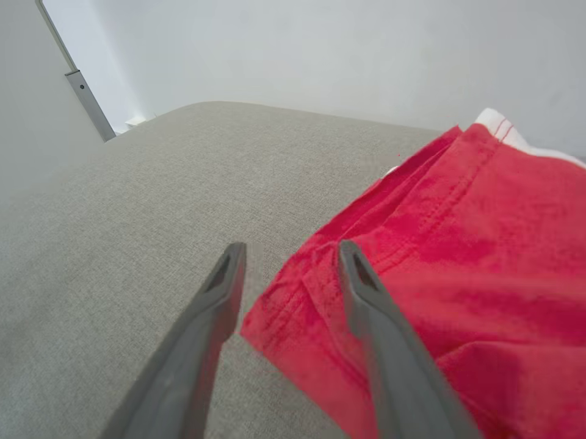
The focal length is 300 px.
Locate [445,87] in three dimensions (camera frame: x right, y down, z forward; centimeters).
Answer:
(22.8, -19.7, 45.2)

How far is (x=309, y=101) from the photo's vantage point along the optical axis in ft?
2.003

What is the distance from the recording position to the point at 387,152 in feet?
0.929

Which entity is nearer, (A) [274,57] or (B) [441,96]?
(B) [441,96]

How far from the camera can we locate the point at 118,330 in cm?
18.5

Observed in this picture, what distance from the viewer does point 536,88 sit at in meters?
0.386

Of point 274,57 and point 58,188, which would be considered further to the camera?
point 274,57

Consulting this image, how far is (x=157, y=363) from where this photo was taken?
0.214ft

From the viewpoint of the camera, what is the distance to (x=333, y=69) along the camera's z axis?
54.5 cm

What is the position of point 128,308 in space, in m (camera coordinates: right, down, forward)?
(-0.109, 0.059, 0.196)

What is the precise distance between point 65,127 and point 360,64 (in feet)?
2.479

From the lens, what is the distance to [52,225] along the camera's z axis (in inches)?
11.90

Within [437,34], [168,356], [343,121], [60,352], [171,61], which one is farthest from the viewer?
[171,61]

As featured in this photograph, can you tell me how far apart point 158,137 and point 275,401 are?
404mm

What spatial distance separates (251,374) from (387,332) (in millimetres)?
100

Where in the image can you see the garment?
[491,243]

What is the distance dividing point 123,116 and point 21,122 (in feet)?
1.158

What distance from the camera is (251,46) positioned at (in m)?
0.624
